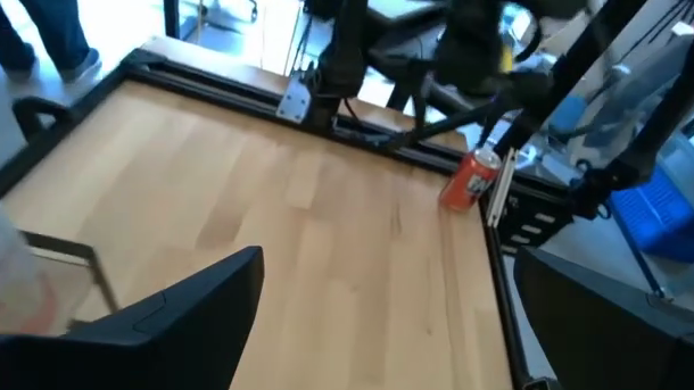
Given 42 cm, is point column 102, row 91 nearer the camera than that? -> nope
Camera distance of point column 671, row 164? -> approximately 225.6 cm
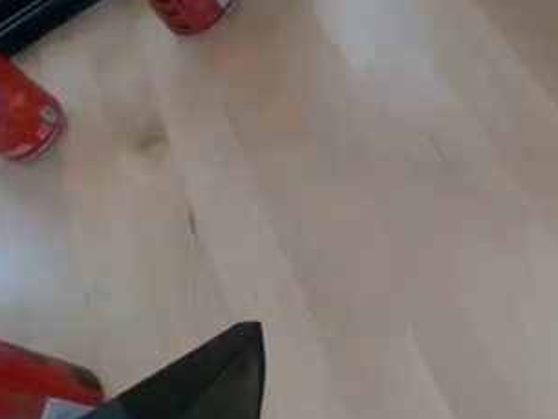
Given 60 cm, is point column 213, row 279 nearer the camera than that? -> yep
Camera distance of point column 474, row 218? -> approximately 32.4 cm
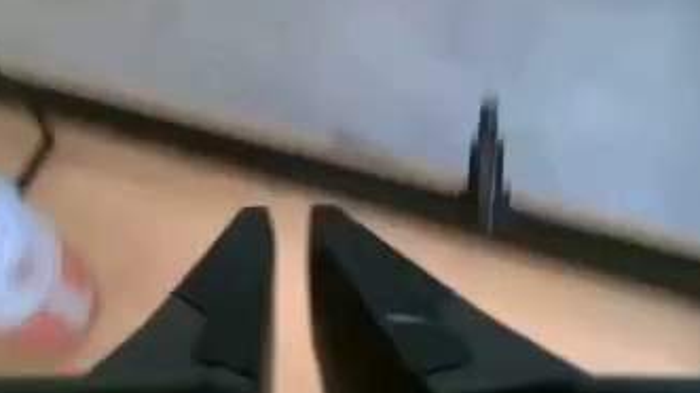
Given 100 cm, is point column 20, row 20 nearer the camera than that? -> nope
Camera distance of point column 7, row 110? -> approximately 46.4 cm
